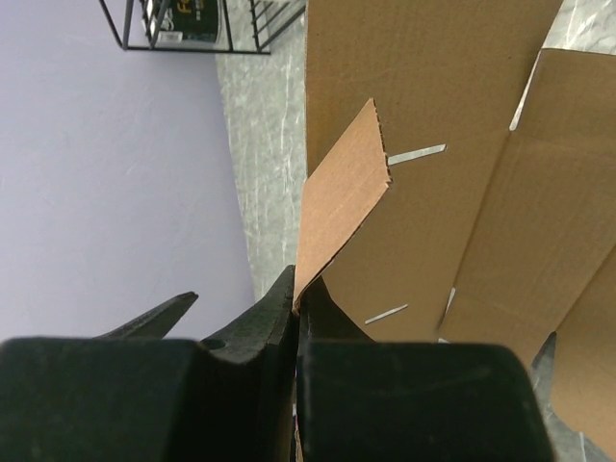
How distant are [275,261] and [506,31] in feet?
1.598

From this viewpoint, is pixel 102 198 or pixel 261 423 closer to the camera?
pixel 261 423

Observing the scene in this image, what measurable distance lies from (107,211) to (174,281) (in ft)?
0.553

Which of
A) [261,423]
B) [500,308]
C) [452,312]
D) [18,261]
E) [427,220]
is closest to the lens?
[261,423]

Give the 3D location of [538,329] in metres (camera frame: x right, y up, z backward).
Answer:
(0.131, -0.059, -0.220)

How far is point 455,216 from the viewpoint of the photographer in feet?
0.673

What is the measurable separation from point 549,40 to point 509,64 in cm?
5.7

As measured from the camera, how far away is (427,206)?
7.36 inches

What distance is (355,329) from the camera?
0.086m

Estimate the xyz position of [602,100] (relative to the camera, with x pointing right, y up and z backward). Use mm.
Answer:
(122, 55, -159)

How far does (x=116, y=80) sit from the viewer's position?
0.630m

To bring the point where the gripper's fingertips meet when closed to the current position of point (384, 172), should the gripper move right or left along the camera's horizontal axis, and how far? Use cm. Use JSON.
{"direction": "right", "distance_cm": 2.0}

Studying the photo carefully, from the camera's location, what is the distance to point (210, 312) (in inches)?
28.83

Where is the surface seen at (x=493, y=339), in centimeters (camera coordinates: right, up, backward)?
(11.5, -7.1, -24.3)

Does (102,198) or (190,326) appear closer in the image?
(102,198)

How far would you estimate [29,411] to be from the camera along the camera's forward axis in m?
0.030

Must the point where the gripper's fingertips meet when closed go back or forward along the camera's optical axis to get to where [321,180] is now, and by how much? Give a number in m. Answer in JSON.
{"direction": "back", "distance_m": 0.026}

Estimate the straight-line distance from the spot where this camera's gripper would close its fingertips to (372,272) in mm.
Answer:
53

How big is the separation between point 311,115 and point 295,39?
1.103ft

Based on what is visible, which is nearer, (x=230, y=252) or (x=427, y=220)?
(x=427, y=220)

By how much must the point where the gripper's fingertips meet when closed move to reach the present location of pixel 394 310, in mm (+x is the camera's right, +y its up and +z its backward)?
(51, -29, -72)

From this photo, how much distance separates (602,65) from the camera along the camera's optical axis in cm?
15.6

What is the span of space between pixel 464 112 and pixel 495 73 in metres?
0.020

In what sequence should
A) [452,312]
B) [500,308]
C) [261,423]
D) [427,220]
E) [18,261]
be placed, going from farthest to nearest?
[18,261]
[452,312]
[500,308]
[427,220]
[261,423]

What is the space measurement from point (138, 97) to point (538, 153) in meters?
0.650

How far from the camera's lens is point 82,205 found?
0.619 m

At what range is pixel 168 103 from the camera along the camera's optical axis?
2.199 ft
